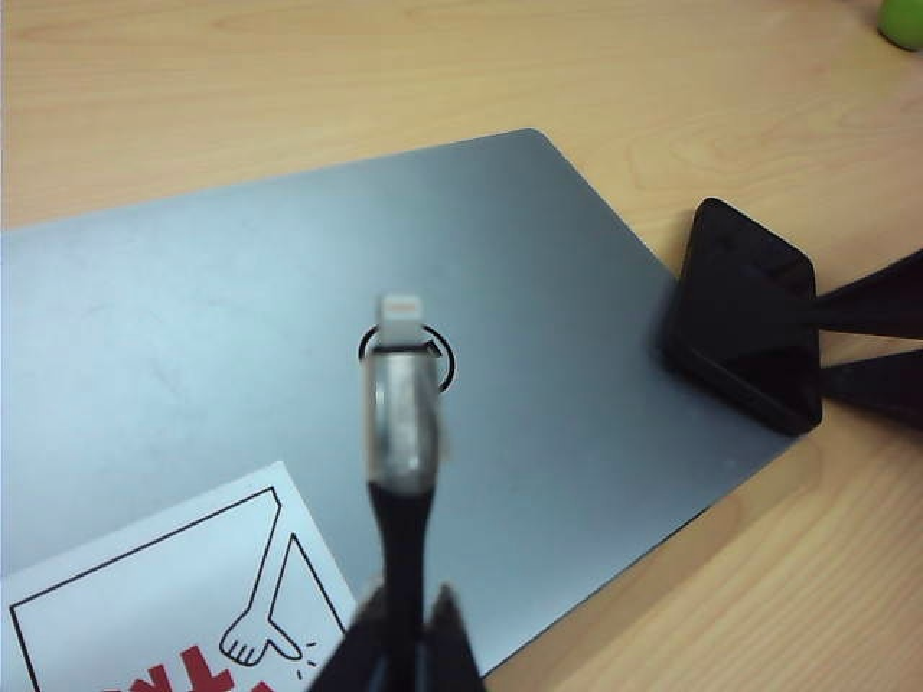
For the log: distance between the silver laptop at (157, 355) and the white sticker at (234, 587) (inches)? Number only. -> 3.5
